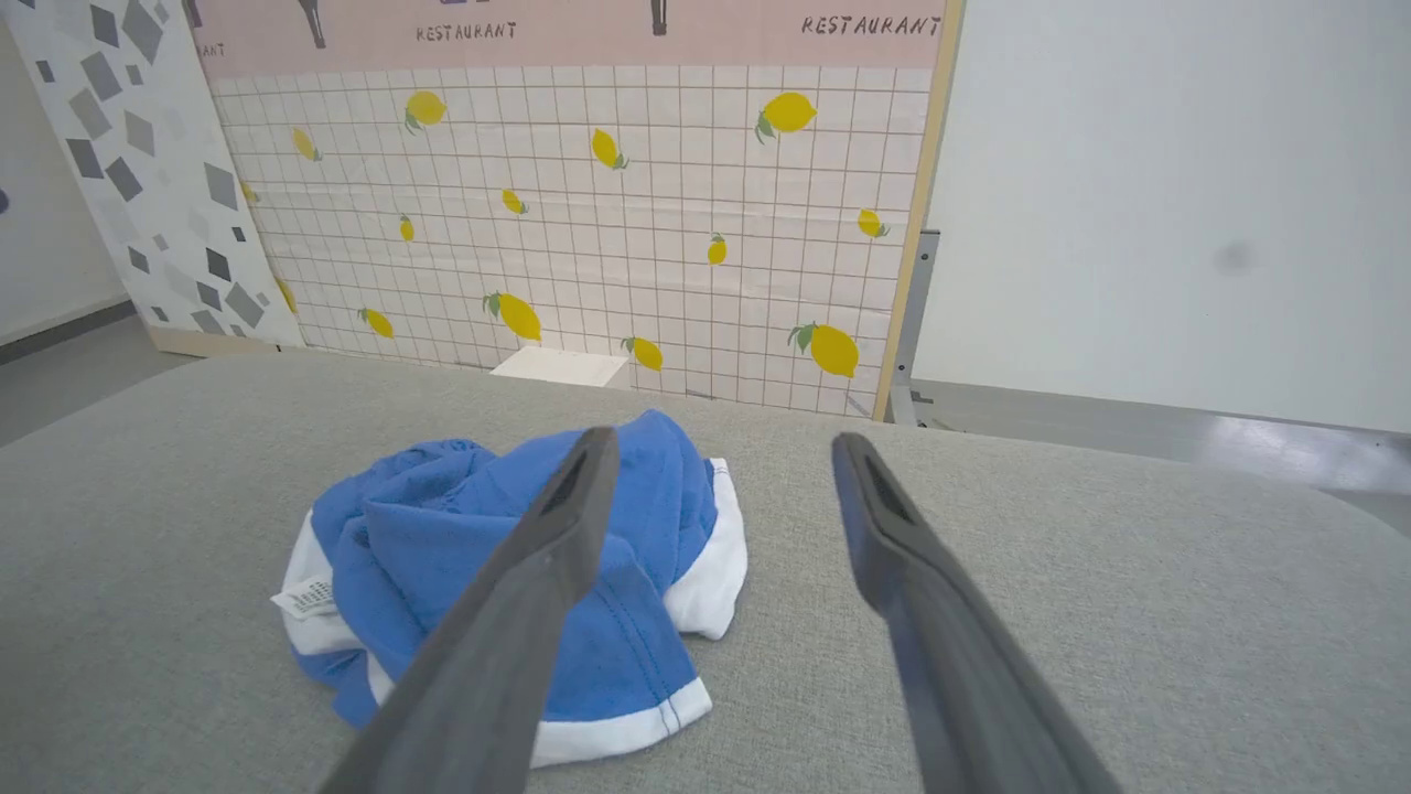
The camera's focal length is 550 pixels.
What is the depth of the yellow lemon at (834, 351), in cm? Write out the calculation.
Actual span ≈ 11.4 cm
Opposite edges: (802, 326), (855, 368)
Apparent span = √((855 - 802)² + (368 - 326)²) = 68 px
Depth = focal length · actual span / apparent span = 550 · 11.4 / 68 = 92.2 cm
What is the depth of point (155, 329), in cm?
134.7
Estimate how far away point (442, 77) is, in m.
0.864
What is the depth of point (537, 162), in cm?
89.6
